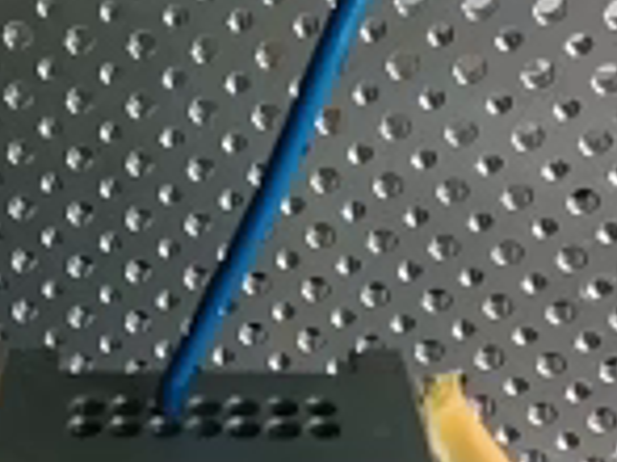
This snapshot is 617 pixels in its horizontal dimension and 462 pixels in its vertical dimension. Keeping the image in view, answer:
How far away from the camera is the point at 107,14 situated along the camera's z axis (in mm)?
386

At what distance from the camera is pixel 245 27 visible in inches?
15.23

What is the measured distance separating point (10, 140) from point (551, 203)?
17.4 cm

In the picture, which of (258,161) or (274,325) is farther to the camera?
(274,325)

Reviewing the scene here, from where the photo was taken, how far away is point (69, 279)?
1.398 ft

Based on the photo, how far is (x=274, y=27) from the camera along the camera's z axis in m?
0.384

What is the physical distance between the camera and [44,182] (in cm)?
41.3

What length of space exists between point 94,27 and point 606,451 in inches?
8.90

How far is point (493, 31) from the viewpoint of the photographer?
1.255 ft

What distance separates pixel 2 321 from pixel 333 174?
5.05 inches

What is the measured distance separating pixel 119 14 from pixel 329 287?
11.4 centimetres

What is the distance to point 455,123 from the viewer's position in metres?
0.401

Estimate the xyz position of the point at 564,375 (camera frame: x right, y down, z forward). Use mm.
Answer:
(85, 49, 435)

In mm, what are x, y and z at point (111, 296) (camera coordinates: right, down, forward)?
(-68, 22, 431)

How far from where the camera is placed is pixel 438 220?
0.411 meters

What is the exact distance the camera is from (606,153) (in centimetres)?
39.8

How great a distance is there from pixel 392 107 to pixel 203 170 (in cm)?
6.5

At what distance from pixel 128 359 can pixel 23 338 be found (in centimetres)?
3.8

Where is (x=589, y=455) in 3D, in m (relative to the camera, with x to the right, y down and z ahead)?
(0.097, 0.078, 0.449)
